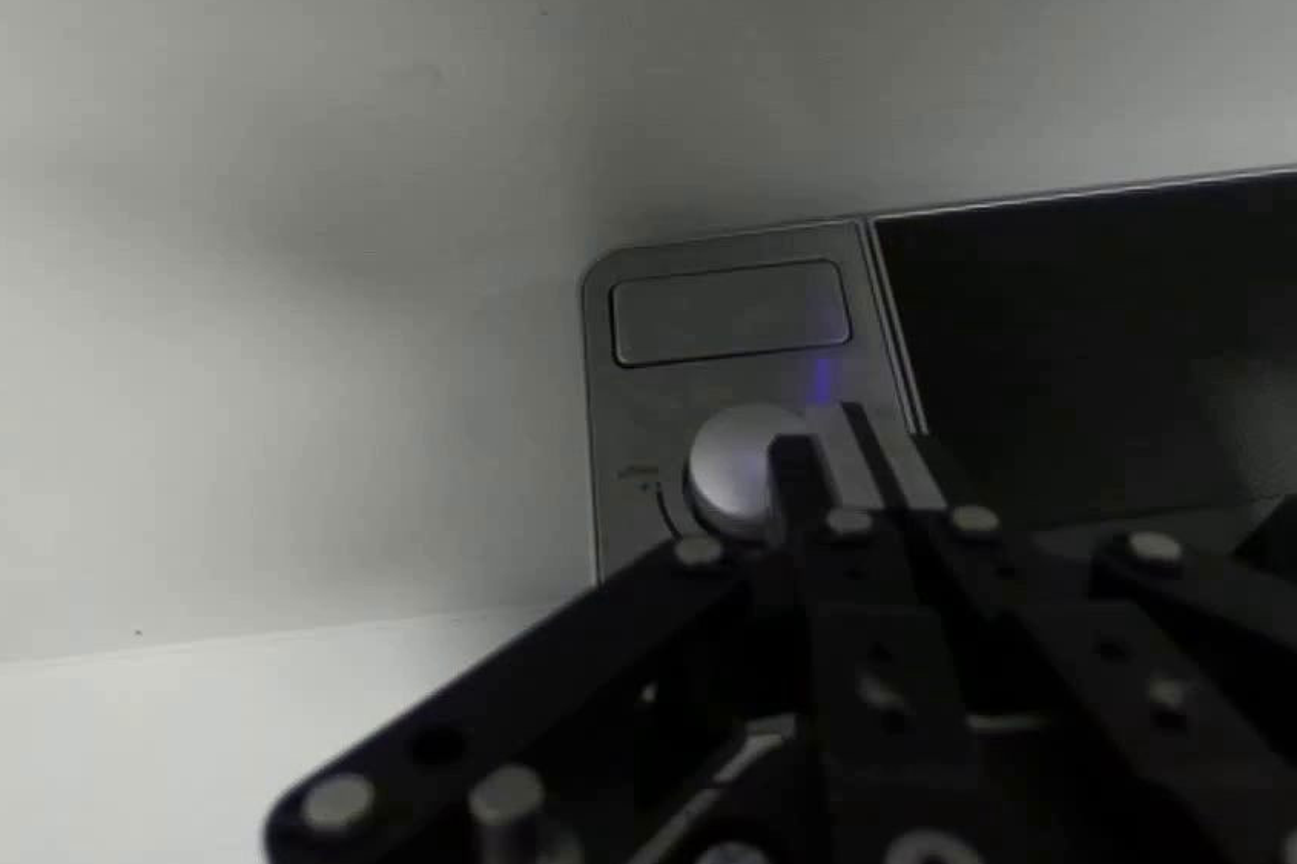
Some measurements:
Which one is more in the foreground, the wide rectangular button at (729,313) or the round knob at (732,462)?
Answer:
Pretty sure it's the round knob.
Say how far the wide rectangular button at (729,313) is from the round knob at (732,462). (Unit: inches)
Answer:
It's about 2 in.
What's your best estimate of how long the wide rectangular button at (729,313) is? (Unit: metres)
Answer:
About 0.06 m.
